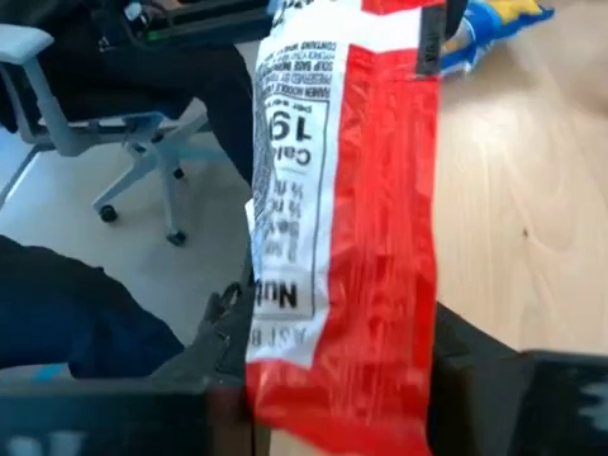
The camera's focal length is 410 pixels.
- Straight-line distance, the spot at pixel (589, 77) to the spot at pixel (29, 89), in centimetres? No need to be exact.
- ~117 centimeters
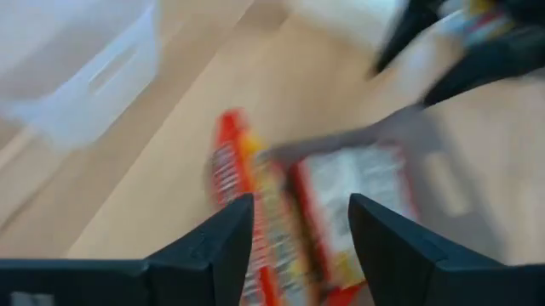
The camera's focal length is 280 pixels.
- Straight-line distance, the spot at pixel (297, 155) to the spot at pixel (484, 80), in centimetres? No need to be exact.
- ~17 centimeters
